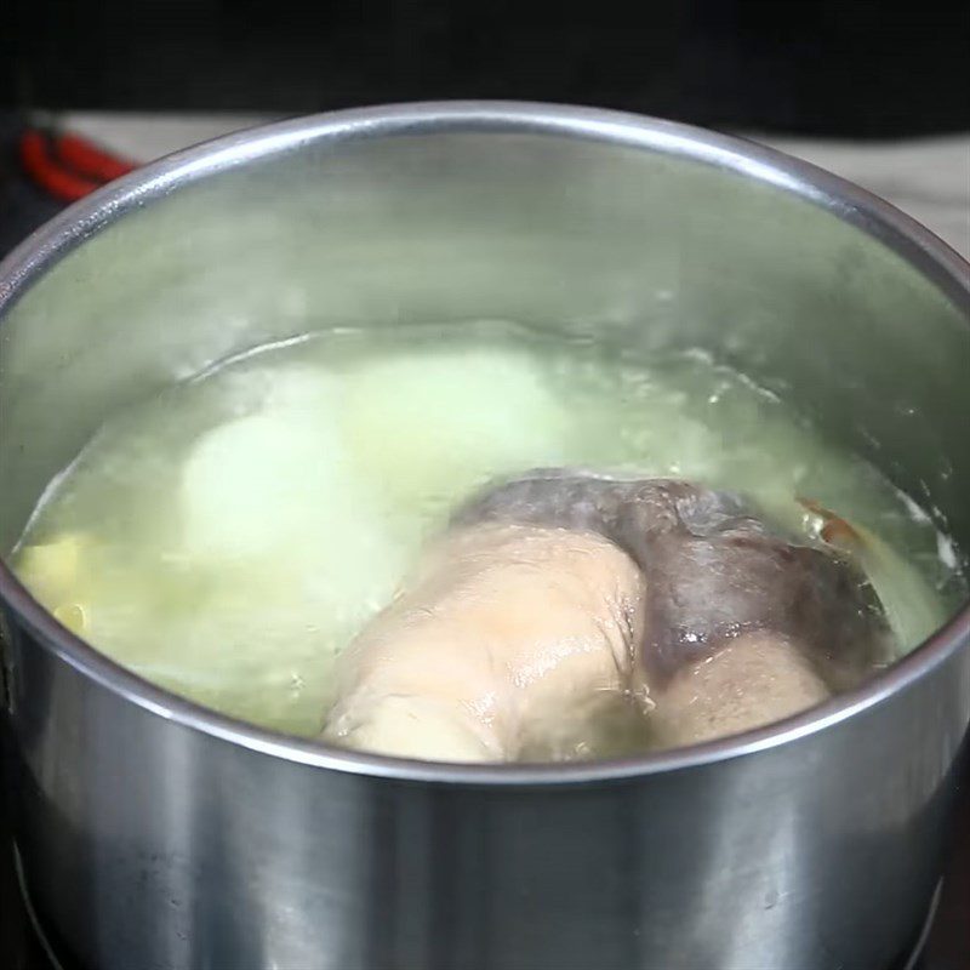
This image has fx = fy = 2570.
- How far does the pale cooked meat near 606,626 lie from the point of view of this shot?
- About 22.9 in
